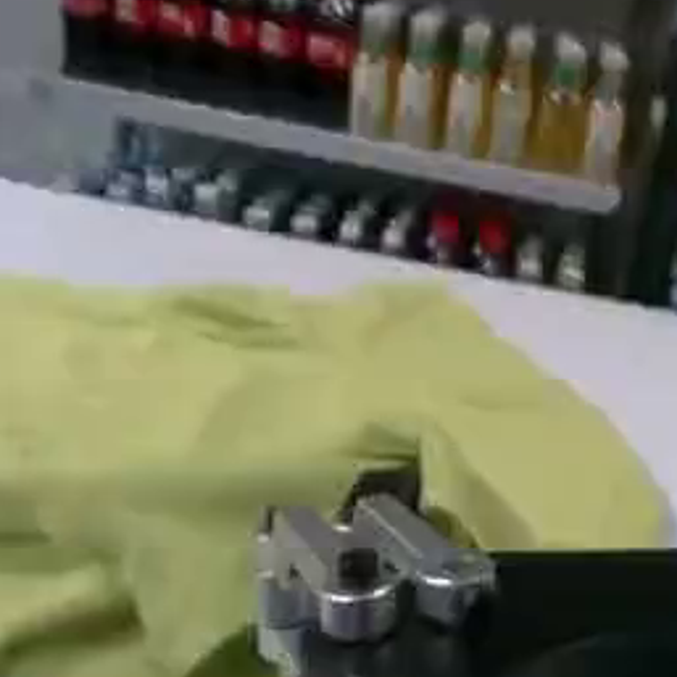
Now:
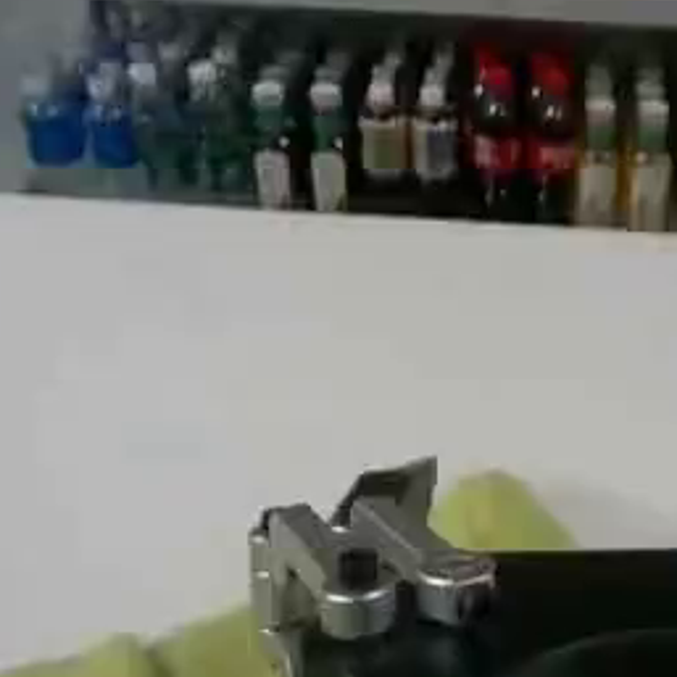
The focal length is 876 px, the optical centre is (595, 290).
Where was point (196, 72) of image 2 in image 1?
[201, 191]
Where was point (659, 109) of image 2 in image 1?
[576, 275]
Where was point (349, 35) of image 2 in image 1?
[332, 186]
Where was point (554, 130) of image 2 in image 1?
hidden
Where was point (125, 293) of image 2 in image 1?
[186, 258]
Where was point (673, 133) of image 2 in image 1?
hidden
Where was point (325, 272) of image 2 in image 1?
[312, 269]
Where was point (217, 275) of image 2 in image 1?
[244, 260]
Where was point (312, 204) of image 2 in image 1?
hidden
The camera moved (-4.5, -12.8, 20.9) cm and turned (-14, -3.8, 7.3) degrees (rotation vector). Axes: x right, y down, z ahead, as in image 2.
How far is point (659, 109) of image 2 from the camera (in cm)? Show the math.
In image 1: (576, 275)
Lens distortion: small
Without the rotation = (576, 275) rotated by (14, 3.8, -7.3) degrees = (619, 55)
Parallax in y = 55 - 109 = -54 px
Pixels from centre = 55 - 290 = -235 px
Depth = (focal length × move down - pixels from centre × move ahead) / parallax = (876 × (-12.8) - (-235) × 20.9) / (-54) = (-11212.8 - (-4911.5)) / (-54) = -6301.3 / (-54) = 116.7 cm
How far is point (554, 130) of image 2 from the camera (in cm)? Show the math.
In image 1: hidden, so can't triangulate
Depth by eye ≈ 113.4 cm
